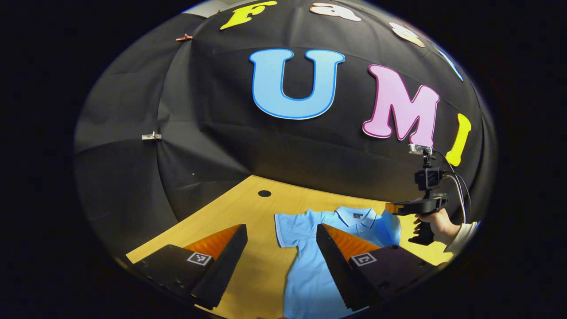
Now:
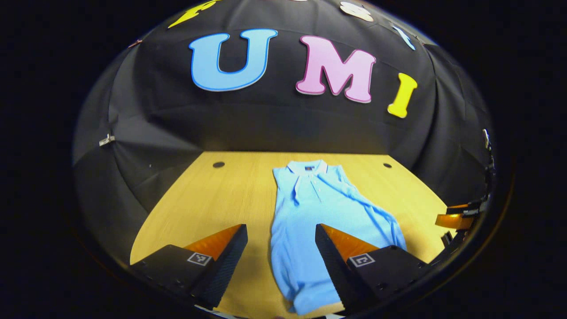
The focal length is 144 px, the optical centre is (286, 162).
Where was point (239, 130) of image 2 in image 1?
[295, 163]
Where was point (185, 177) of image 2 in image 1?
[225, 197]
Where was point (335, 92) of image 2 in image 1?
[401, 137]
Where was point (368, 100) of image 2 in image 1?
[430, 147]
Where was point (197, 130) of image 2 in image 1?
[250, 152]
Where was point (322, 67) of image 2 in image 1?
[391, 106]
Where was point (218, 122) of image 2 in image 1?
[274, 149]
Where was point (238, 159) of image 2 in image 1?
[286, 192]
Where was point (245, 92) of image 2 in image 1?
[308, 124]
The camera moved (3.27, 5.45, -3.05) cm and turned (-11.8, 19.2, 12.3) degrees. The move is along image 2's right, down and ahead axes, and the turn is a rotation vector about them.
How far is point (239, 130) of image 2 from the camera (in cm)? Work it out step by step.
Match in image 1: (295, 163)
Lens distortion: too large to triangulate
Estimated depth ≈ 57.1 cm
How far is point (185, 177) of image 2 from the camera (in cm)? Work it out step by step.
Match in image 1: (225, 197)
Lens distortion: too large to triangulate
Estimated depth ≈ 44.5 cm
